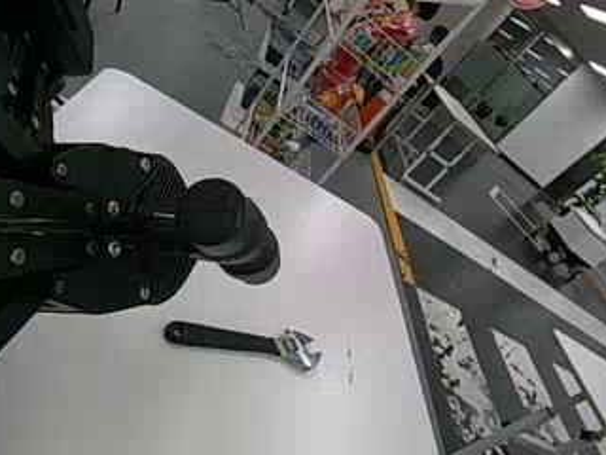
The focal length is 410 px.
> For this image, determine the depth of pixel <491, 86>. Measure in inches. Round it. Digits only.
269
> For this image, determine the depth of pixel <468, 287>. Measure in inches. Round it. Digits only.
116
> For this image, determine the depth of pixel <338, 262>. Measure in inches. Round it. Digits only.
28
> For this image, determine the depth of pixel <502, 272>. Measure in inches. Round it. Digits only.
146
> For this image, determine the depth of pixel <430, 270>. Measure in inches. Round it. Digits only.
109
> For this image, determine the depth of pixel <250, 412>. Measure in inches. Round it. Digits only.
16
